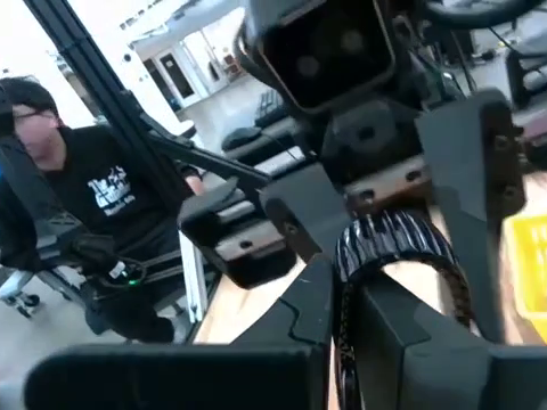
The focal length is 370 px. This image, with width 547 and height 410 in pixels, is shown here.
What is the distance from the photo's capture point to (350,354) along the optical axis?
0.294 ft

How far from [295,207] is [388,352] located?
3.16 inches

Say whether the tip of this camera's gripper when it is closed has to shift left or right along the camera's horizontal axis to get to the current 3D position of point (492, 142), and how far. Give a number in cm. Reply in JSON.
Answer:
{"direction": "right", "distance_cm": 5.6}

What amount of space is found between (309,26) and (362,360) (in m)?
0.109

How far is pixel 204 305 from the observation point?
53.5cm

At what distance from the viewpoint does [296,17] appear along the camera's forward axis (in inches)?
5.01

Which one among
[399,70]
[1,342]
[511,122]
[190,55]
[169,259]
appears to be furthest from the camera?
[190,55]

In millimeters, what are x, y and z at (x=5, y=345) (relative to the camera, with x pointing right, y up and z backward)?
(-1852, -978, -2702)

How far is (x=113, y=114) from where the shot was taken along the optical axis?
0.509 m

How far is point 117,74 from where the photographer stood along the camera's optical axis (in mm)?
500

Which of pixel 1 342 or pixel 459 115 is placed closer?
pixel 459 115

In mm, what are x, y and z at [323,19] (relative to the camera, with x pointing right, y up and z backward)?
(18, 65, -128)

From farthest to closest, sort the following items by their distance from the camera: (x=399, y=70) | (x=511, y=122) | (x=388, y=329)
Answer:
(x=399, y=70) > (x=511, y=122) > (x=388, y=329)

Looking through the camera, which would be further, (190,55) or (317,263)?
(190,55)

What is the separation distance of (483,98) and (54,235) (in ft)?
2.300

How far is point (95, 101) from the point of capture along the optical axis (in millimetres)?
500

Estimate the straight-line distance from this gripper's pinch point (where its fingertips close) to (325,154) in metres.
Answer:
0.060

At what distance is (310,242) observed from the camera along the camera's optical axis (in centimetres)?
14.0

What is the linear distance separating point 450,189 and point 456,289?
39mm

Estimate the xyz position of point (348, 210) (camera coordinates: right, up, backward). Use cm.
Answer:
(2.8, -0.2, -13.5)

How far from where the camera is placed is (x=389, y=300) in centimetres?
7.3

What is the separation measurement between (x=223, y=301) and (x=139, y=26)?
11.117 feet

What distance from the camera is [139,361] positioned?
3.7 cm

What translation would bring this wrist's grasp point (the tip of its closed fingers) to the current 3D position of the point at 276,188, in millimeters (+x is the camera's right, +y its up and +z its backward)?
(-18, 25, -36)

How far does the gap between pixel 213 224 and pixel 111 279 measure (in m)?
0.609

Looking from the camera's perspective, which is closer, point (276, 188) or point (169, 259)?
point (276, 188)

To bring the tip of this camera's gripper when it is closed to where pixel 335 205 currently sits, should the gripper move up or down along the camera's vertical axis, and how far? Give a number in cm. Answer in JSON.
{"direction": "up", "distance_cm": 1.9}
